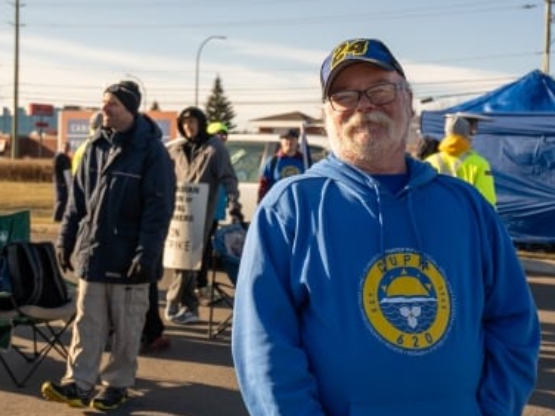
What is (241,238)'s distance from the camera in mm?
7826

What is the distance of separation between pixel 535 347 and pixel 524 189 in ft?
46.5

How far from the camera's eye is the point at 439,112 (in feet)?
52.4

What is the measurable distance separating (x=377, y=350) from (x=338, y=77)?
75 cm

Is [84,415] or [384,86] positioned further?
[84,415]

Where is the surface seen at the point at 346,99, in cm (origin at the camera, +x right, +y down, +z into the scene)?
(19, -29, 233)

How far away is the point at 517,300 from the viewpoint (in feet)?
7.63

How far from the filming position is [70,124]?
130 ft

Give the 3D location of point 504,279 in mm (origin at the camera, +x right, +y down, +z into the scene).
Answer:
(620, 196, 2310)

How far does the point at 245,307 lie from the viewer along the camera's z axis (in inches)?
85.9

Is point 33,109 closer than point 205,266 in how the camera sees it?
No

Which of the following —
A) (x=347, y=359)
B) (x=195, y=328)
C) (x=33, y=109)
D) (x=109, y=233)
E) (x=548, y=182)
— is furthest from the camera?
(x=33, y=109)

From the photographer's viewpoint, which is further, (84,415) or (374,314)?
(84,415)

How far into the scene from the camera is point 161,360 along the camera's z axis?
7134mm

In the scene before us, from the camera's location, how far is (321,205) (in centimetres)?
218

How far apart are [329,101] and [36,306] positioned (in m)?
4.49

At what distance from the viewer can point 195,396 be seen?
6110 millimetres

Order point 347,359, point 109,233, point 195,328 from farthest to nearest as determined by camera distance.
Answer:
point 195,328
point 109,233
point 347,359

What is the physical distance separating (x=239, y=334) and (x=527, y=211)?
14.5 metres

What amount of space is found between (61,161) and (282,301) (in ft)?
32.6

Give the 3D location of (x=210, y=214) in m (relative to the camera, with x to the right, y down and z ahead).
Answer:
(-0.64, 0.07, 8.51)

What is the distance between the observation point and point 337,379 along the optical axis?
210cm

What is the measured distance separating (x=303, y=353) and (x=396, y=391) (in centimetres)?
25
